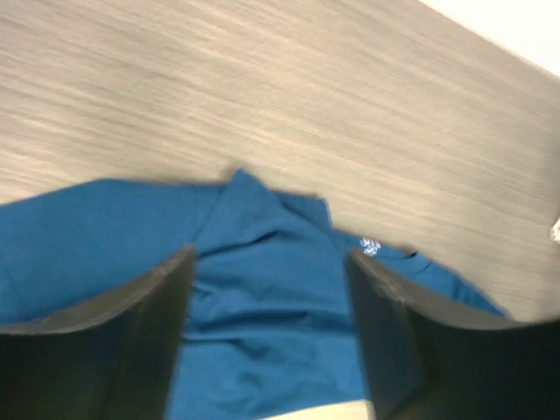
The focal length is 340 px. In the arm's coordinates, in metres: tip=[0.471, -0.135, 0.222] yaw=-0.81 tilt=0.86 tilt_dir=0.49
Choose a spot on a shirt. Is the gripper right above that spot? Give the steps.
Shirt: at (263, 298)
Going straight down, the gripper lands at: (217, 220)
Offset right in the image ≈ 0.043 m
Offset up in the image ≈ -0.078 m
Image right, in the arm's axes = (cos(yaw), sin(yaw)) = (cos(-0.81), sin(-0.81)) = (0.689, -0.724)
Image up, in the arm's axes = (-sin(yaw), cos(yaw)) = (0.724, 0.689)
Move = offset right × image right + offset up × image up = 0.043 × (0.689, -0.724) + (-0.078) × (0.724, 0.689) = (-0.027, -0.085) m
Target = tip + move = (0.471, -0.135) + (-0.027, -0.085) = (0.444, -0.220) m
Distance to move = √((-0.027)² + (-0.085)²) = 0.089 m
Lined up (within 0.02 m)? 0.089 ≥ 0.02, so no
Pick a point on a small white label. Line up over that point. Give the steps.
Small white label: at (372, 246)
Going straight down, the gripper lands at: (217, 220)
Offset right in the image ≈ 0.168 m
Offset up in the image ≈ -0.033 m
Image right, in the arm's axes = (cos(yaw), sin(yaw)) = (cos(-0.81), sin(-0.81)) = (0.689, -0.724)
Image up, in the arm's axes = (-sin(yaw), cos(yaw)) = (0.724, 0.689)
Move = offset right × image right + offset up × image up = 0.168 × (0.689, -0.724) + (-0.033) × (0.724, 0.689) = (0.092, -0.144) m
Target = tip + move = (0.471, -0.135) + (0.092, -0.144) = (0.563, -0.279) m
Distance to move = √(0.092² + (-0.144)²) = 0.171 m
Lined up before moving (within 0.02 m)? 0.171 ≥ 0.02, so no
